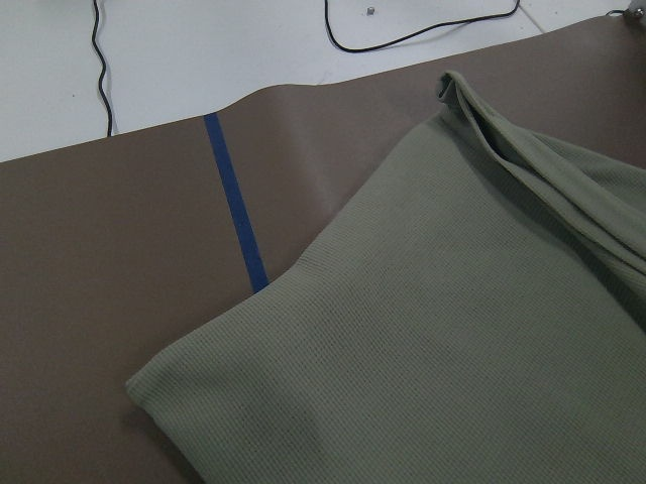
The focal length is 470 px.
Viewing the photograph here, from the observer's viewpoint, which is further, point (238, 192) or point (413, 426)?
point (238, 192)

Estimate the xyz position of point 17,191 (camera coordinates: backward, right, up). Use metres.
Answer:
(-0.317, -0.207, 0.036)

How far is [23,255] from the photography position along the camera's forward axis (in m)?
0.292

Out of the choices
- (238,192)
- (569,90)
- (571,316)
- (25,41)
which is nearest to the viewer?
(571,316)

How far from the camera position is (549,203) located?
29.8 centimetres

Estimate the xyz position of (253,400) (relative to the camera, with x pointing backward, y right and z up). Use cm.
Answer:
(-24.8, -3.7, -8.2)

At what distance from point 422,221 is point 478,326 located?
75 millimetres

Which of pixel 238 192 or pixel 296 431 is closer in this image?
pixel 296 431

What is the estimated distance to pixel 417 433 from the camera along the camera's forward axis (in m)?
0.239

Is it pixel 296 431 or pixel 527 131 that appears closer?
pixel 296 431

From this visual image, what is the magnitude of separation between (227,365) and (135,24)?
486 millimetres

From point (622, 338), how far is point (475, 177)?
5.15 inches

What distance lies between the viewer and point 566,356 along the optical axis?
0.847ft

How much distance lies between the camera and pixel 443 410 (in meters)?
0.245

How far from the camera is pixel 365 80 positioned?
0.369 meters

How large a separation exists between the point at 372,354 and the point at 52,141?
402mm

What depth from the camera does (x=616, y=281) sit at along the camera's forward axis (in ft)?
0.918

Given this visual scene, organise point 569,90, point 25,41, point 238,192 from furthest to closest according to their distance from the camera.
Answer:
1. point 25,41
2. point 569,90
3. point 238,192

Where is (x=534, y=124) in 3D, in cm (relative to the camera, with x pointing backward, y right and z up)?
(-34.6, 15.6, 8.9)

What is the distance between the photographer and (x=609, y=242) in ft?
0.937

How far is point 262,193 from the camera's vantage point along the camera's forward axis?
12.38 inches

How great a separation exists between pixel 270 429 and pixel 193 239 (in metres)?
0.126

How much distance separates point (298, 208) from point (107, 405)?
15.9 cm
